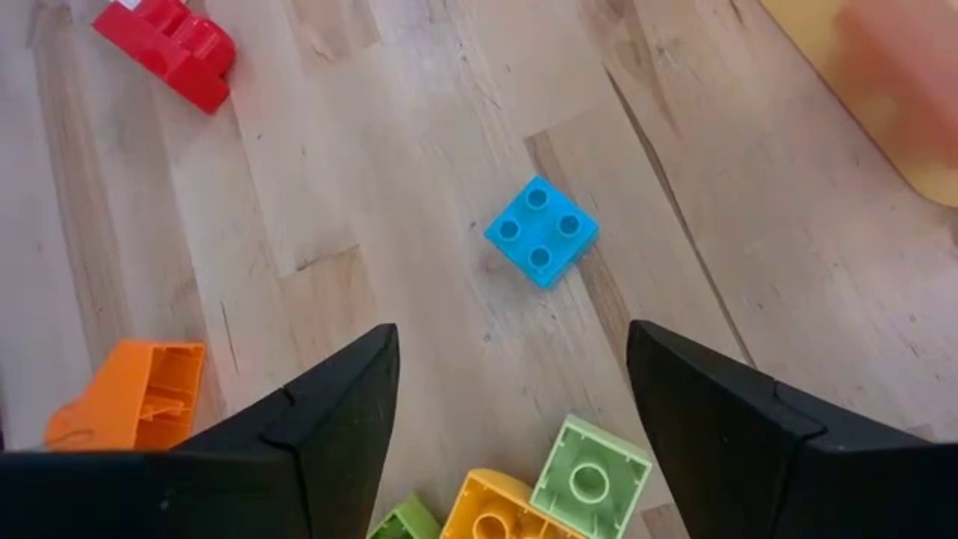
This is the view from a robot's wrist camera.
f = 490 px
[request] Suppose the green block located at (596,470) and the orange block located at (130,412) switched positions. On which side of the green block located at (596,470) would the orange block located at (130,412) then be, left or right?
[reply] right
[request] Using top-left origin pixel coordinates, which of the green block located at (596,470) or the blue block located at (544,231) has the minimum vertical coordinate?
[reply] the blue block
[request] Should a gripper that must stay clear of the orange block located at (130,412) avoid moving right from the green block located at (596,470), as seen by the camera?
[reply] no
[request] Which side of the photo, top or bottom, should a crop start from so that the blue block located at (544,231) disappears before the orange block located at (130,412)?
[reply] top
